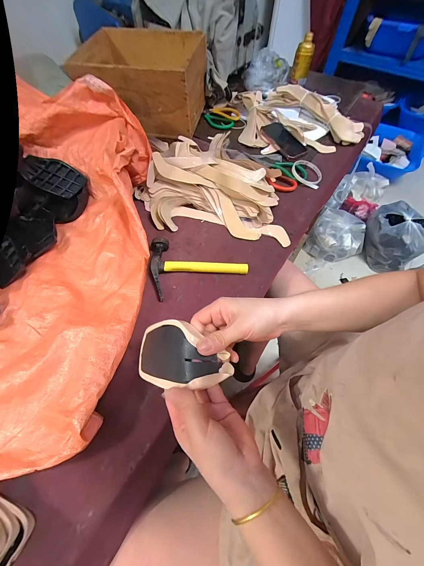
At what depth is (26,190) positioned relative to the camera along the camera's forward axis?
527 mm

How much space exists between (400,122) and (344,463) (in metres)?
2.375

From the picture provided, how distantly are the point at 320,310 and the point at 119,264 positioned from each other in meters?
0.383

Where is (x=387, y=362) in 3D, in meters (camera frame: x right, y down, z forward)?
(0.148, 0.067, 0.202)

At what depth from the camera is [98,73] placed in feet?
2.023

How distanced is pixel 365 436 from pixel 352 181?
1639 millimetres

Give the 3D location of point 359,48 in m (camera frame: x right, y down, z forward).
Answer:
(1.021, -1.621, 1.659)

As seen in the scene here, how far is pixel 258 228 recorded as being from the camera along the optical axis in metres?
0.553

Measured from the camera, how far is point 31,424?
0.349 m

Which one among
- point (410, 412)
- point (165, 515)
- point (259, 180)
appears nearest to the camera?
point (410, 412)

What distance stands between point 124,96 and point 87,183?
0.953 feet

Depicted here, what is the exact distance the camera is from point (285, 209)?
0.593 m

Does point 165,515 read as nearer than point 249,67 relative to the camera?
Yes

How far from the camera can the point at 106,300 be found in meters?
0.439

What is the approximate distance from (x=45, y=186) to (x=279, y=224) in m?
0.547

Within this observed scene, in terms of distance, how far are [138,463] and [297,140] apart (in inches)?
33.92

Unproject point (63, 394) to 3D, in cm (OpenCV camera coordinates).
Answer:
(-21.5, 16.2, 34.8)

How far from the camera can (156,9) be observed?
0.770 meters

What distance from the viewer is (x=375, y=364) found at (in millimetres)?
217

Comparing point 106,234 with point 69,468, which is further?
point 106,234

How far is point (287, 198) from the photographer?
61.0cm

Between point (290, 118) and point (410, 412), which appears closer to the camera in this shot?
point (410, 412)

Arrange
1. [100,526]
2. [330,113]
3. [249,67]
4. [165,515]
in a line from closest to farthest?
[100,526] < [165,515] < [330,113] < [249,67]
